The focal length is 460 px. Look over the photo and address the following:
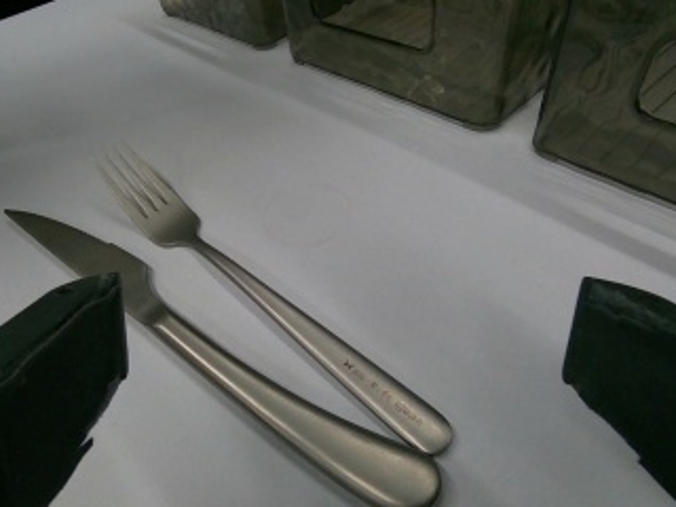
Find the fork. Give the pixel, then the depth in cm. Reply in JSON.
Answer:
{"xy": [273, 307], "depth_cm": 16.8}

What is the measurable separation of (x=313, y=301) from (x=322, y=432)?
1.92 inches

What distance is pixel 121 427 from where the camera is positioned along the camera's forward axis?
0.144m

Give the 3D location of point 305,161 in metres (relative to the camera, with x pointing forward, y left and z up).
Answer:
(0.223, 0.016, 0.045)

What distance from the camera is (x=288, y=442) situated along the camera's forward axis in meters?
0.135

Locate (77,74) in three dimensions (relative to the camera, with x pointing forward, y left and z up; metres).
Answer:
(0.327, 0.196, 0.134)

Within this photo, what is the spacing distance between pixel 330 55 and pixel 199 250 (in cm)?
14.8

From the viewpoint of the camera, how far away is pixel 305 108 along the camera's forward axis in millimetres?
254

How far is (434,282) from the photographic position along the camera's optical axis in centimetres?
16.9

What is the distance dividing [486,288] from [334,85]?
0.158 metres

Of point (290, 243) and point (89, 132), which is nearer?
point (290, 243)

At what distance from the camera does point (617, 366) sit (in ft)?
0.265

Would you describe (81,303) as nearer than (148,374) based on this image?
Yes

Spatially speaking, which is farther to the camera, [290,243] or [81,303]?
[290,243]

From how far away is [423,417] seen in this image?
0.137m

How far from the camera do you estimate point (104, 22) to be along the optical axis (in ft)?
1.281

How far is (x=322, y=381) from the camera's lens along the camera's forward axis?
0.486ft

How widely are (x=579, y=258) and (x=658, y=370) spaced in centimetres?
10.2
